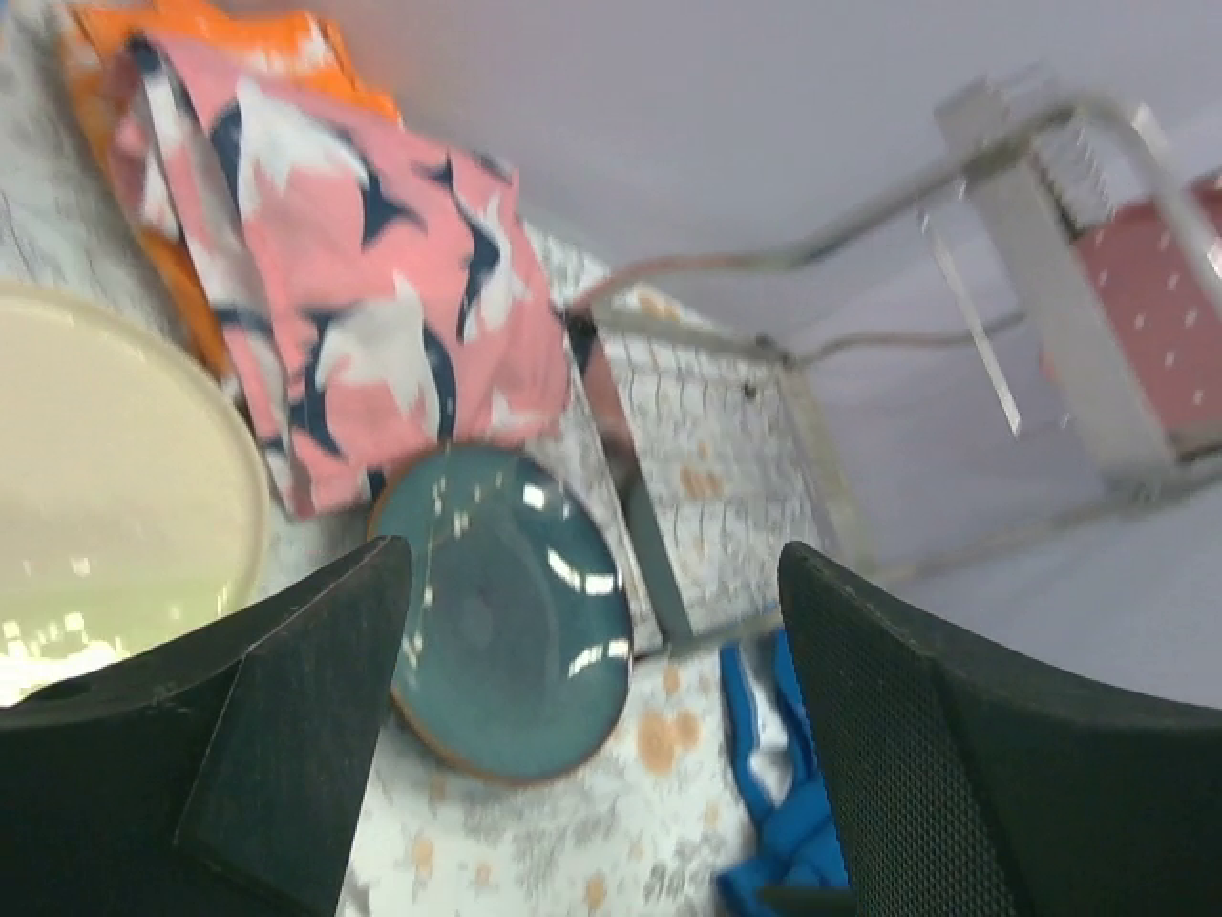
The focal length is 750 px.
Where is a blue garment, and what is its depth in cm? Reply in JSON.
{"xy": [795, 830], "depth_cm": 57.4}
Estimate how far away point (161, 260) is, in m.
0.390
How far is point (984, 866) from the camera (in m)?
0.070
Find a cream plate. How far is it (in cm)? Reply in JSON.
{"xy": [134, 486], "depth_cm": 34.6}
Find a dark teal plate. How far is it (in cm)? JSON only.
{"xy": [516, 654], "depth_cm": 47.2}
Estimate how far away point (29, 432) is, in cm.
32.2
